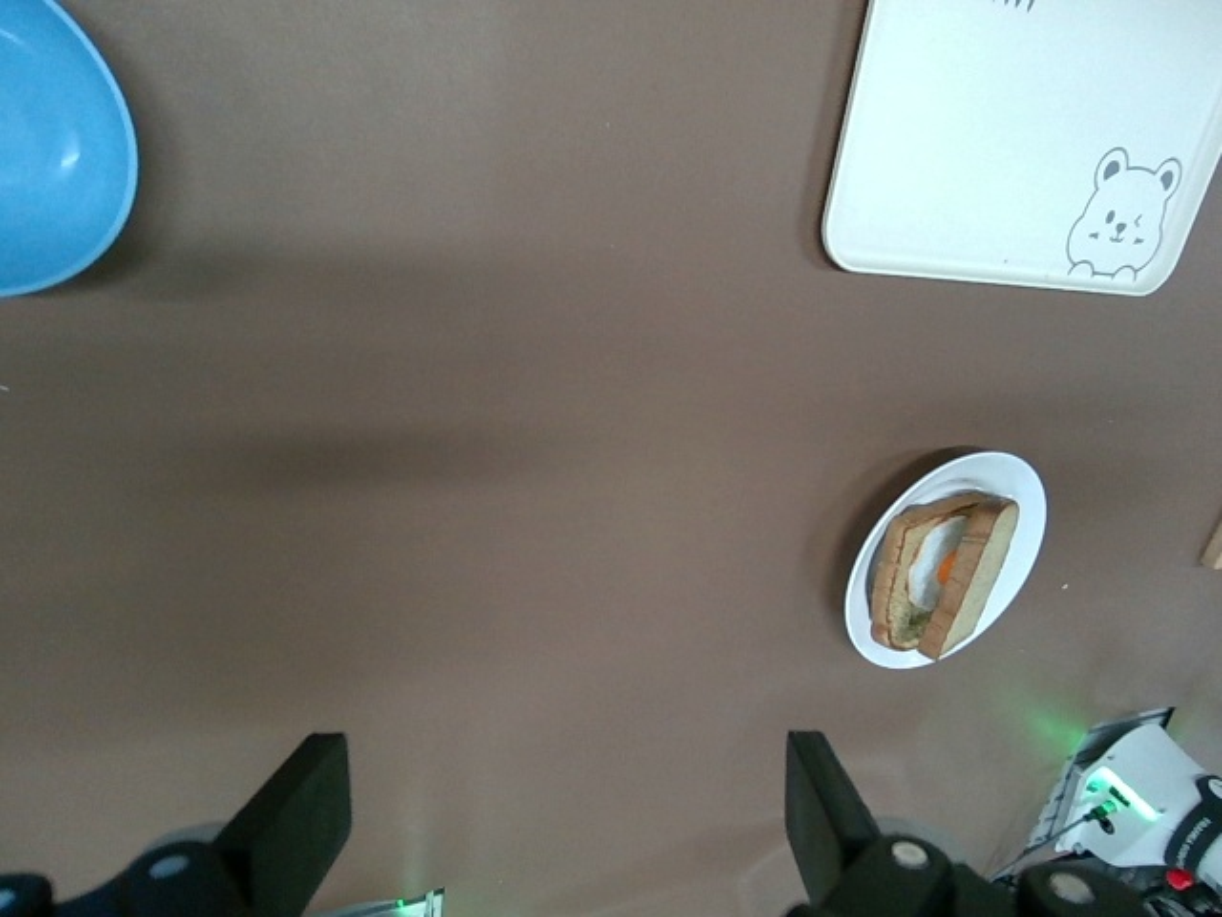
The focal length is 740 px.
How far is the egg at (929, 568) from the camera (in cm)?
64.6
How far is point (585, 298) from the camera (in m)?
0.462
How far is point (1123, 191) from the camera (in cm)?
58.9
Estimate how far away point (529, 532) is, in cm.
51.5
